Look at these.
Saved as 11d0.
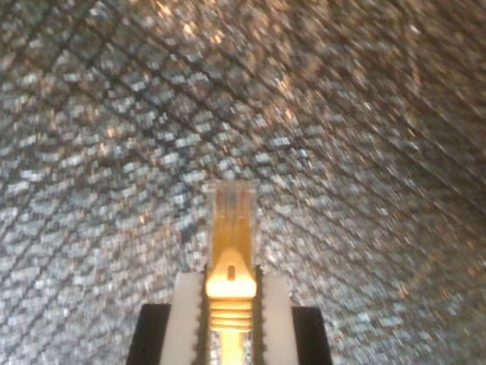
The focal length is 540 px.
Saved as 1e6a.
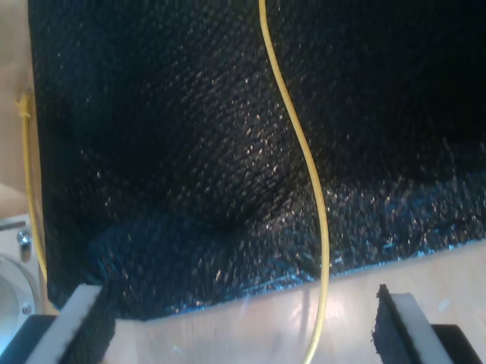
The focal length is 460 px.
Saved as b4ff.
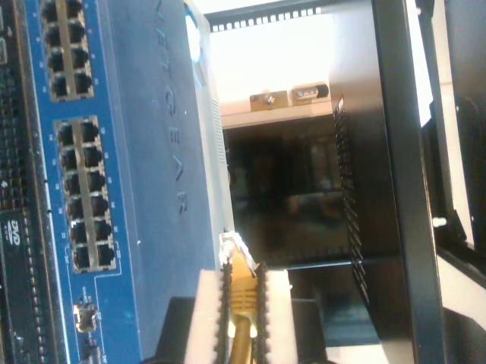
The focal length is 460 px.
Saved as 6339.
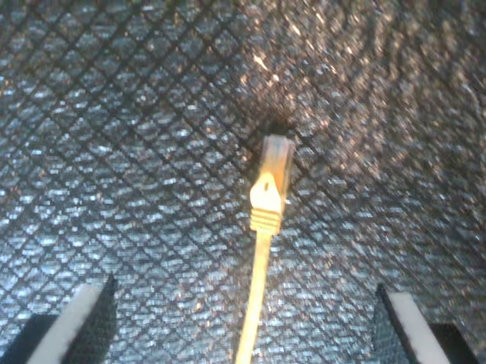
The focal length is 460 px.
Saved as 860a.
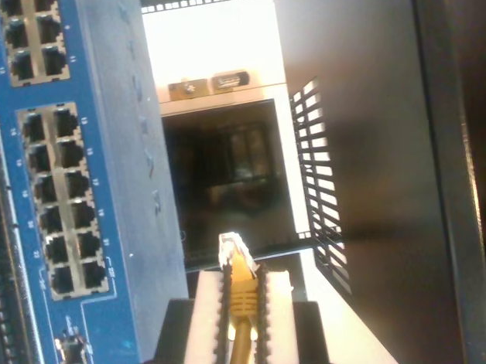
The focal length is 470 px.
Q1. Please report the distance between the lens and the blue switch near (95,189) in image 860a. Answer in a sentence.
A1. The camera sees the blue switch near (95,189) in image 860a at a depth of 22cm.

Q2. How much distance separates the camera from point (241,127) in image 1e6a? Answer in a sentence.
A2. The camera sees point (241,127) in image 1e6a at a depth of 40cm.

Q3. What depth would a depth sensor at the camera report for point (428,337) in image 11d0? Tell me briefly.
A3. The depth of point (428,337) in image 11d0 is 24cm.

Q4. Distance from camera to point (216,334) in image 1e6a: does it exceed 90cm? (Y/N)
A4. N

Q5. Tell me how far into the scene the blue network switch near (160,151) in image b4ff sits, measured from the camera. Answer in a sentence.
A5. From where the picture was taken, the blue network switch near (160,151) in image b4ff is about 34cm away.

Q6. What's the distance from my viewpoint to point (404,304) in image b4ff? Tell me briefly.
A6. The scene depth at point (404,304) in image b4ff is 25cm.

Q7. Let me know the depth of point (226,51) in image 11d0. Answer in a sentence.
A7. The z-distance from the camera to point (226,51) in image 11d0 is 17cm.

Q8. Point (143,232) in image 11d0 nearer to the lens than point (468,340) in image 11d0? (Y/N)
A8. Y

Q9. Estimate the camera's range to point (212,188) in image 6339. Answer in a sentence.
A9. The camera's distance to point (212,188) in image 6339 comes out to 19cm.

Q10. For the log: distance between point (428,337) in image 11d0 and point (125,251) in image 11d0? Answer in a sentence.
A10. From point (428,337) in image 11d0 to point (125,251) in image 11d0 it is 14cm.

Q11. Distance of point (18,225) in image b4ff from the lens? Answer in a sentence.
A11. The camera sees point (18,225) in image b4ff at a depth of 26cm.

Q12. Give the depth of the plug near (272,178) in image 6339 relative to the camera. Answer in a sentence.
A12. The plug near (272,178) in image 6339 lies at roughly 18cm from the camera.

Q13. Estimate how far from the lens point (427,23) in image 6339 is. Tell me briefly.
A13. Point (427,23) in image 6339 appears at a camera distance of 18cm.

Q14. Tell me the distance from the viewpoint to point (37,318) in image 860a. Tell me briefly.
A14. Point (37,318) in image 860a appears at a camera distance of 22cm.

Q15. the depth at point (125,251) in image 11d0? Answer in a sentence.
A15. In camera coordinates, point (125,251) in image 11d0 has a depth of 20cm.

